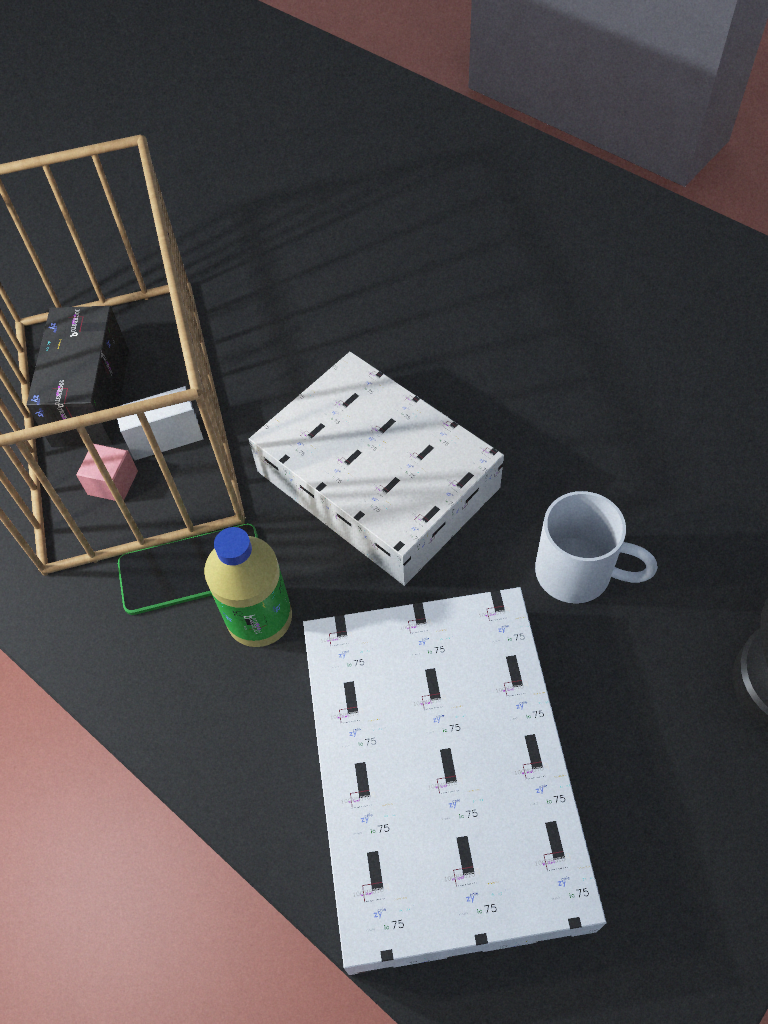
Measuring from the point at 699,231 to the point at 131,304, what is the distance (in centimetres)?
70.3

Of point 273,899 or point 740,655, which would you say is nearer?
point 273,899

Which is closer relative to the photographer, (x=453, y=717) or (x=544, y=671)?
(x=453, y=717)

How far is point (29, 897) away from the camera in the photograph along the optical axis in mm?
1403

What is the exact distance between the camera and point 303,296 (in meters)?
1.132

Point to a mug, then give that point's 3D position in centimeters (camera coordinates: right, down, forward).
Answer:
(585, 537), at (20.0, 2.5, 93.1)

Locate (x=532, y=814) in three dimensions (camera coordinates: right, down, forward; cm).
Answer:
(11.9, 24.3, 75.2)

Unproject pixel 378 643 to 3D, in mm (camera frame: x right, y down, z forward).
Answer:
(-5, 117, 835)

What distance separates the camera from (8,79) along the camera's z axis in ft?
4.555

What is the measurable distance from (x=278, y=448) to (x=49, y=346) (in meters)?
0.285

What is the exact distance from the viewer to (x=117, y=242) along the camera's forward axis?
1196mm

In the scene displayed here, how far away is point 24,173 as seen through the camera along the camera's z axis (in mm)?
1275

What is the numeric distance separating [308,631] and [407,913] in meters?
0.252

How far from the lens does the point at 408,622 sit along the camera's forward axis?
2.771ft

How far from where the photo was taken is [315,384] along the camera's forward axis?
3.222ft

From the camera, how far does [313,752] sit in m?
0.841

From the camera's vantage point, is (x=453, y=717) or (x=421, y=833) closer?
(x=421, y=833)

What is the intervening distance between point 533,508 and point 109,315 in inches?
19.95

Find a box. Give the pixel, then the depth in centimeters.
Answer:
(164, 425), 98.7 centimeters
